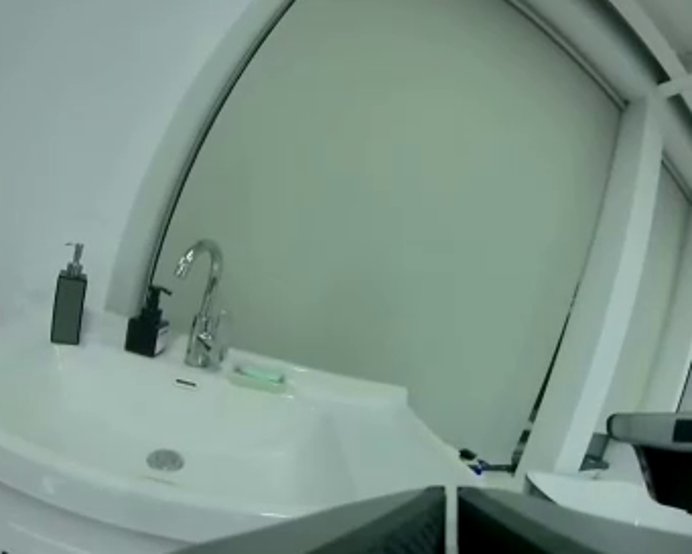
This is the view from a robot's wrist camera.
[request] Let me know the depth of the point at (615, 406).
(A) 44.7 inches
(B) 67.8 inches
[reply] A
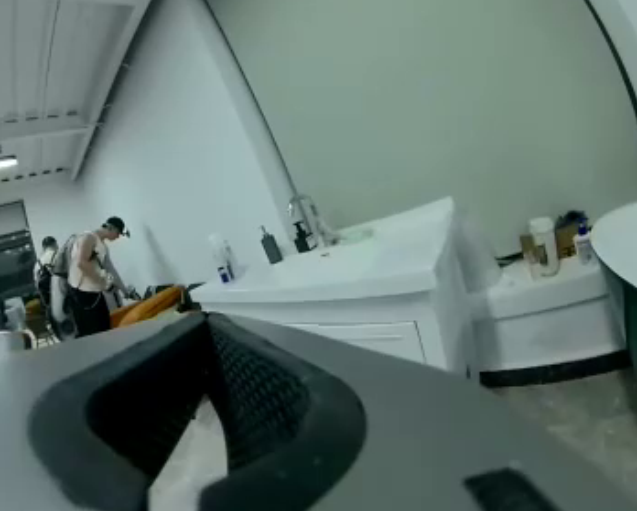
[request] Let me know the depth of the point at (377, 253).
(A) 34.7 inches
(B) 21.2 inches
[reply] A
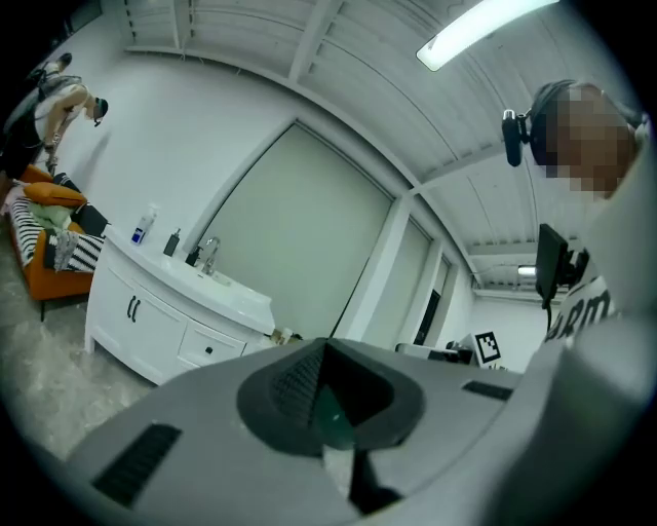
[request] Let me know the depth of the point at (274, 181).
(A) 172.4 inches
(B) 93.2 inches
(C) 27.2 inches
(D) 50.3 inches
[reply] D
